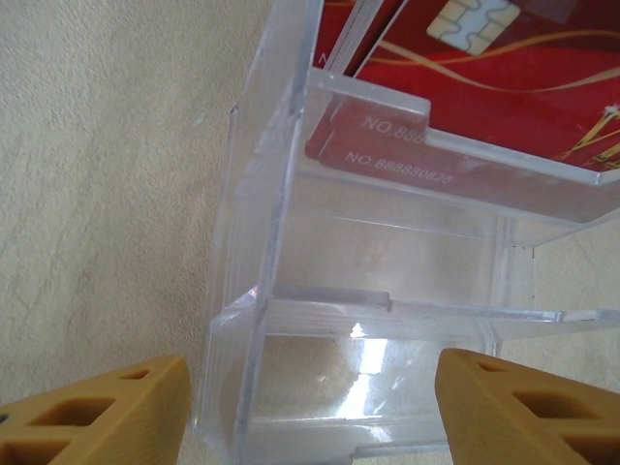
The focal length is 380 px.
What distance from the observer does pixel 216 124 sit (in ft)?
0.350

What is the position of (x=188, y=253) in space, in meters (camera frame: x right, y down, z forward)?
(-0.033, 0.006, 0.105)

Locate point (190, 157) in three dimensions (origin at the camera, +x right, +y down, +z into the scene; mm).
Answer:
(-32, -20, 104)

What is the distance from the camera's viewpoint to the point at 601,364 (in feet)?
0.528

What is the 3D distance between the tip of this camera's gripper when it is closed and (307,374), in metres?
0.025

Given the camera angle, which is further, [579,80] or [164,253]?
[164,253]

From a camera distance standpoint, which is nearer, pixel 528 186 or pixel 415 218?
pixel 528 186

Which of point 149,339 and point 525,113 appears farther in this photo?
point 149,339

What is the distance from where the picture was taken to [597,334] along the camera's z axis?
6.29 inches

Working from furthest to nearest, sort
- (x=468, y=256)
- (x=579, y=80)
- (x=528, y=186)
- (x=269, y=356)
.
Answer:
(x=468, y=256) → (x=269, y=356) → (x=528, y=186) → (x=579, y=80)

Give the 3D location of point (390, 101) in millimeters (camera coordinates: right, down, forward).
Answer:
(14, -22, 64)

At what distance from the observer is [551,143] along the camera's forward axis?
78mm

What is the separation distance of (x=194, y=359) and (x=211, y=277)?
0.023 m

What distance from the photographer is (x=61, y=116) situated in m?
0.094

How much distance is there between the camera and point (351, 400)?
12.1 centimetres

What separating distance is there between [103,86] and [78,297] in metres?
0.055

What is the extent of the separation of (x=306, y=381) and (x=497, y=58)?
0.322ft

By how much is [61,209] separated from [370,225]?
3.44 inches

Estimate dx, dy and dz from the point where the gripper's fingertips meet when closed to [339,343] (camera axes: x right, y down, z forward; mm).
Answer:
(10, 2, 26)

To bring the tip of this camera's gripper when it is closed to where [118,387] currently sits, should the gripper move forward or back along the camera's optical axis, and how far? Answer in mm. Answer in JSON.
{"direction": "back", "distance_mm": 19}

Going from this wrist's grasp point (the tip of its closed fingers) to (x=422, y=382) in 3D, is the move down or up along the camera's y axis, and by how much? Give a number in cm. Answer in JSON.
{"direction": "down", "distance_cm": 1.9}

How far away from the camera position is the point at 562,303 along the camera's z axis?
0.153 metres

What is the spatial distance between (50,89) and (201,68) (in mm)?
38

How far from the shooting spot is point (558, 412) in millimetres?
71

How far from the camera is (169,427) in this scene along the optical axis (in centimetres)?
8.3

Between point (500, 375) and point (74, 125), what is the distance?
115 mm

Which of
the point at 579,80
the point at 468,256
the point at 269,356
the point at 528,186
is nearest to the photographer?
the point at 579,80
